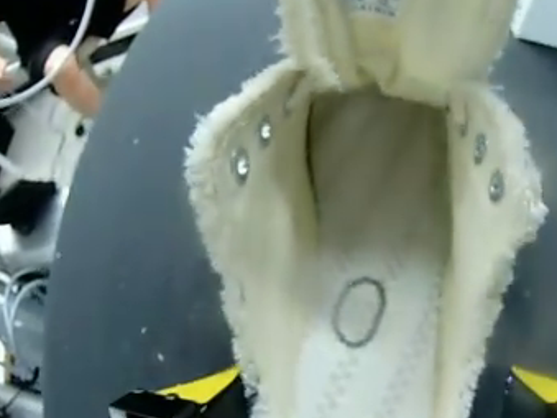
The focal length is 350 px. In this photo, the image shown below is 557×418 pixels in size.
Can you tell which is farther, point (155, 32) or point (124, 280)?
point (155, 32)

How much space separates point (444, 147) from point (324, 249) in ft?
0.298

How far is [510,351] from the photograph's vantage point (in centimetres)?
13.2

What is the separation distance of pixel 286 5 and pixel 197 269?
0.450 ft

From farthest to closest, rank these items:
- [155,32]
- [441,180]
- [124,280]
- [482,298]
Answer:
[155,32]
[124,280]
[441,180]
[482,298]

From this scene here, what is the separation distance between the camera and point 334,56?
123 millimetres

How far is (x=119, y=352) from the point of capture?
0.175 meters

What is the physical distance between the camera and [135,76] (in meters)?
0.287

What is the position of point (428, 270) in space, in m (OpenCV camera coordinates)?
(0.070, 0.029, 0.152)

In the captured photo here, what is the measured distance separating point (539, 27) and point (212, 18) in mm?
302

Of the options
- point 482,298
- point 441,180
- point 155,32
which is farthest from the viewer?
point 155,32

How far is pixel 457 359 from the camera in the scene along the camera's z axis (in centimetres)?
8.9

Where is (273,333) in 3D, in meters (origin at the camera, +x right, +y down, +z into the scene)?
(-0.003, 0.044, 0.120)

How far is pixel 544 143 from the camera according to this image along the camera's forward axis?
181 mm

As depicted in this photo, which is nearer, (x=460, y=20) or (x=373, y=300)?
(x=460, y=20)

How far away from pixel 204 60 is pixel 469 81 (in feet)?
0.744

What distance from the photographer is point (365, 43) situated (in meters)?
0.130

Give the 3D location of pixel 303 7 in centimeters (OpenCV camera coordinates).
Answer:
(0.3, -6.2, 9.6)

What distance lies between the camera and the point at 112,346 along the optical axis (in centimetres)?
17.8

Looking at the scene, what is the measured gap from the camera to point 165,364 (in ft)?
0.547

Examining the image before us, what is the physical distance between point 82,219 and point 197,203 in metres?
0.184

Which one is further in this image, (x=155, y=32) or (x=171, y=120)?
(x=155, y=32)

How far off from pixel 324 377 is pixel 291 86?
0.119m
